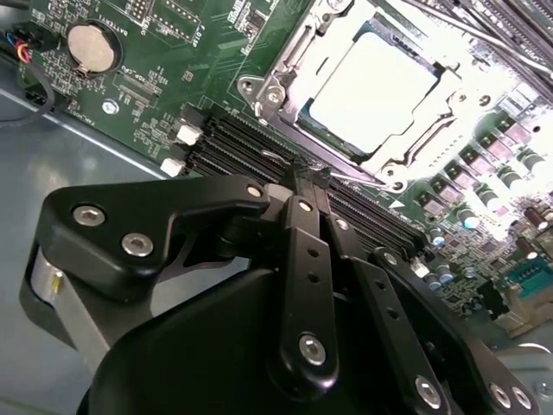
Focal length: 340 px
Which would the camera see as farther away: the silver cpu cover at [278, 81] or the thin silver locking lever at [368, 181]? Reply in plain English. Depth comparison of the silver cpu cover at [278, 81] and the thin silver locking lever at [368, 181]: the farther is the thin silver locking lever.
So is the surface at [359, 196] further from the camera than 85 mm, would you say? yes
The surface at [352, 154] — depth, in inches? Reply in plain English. Along the camera's viewing axis, the surface at [352, 154] is 6.7 in out.
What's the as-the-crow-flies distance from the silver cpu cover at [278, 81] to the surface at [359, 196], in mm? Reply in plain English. From the silver cpu cover at [278, 81] to the surface at [359, 196] it is 76 mm.
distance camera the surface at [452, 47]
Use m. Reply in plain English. Looking through the camera, the surface at [452, 47] is about 0.142 m away.
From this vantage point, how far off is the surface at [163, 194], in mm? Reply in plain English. The surface at [163, 194] has a depth from the camera of 90 mm.
